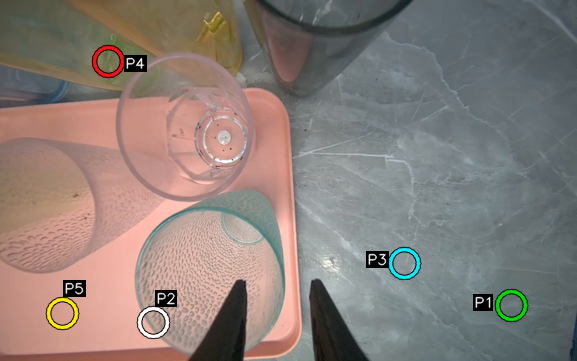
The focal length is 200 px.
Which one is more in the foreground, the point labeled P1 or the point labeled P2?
I'd say the point labeled P2.
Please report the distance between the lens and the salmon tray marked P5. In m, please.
It's 0.234 m away.
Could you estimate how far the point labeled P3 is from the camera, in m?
It's 0.227 m away.
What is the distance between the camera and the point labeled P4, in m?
About 0.150 m.
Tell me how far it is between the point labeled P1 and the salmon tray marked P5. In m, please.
That's roughly 0.516 m.
